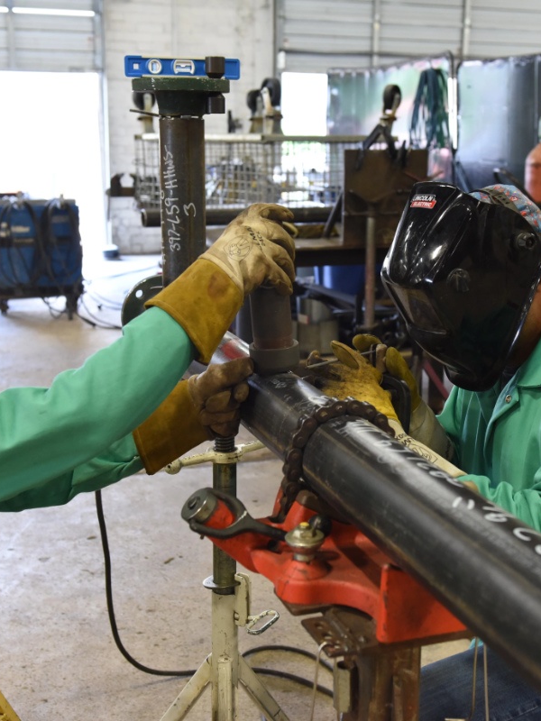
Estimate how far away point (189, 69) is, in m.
1.375
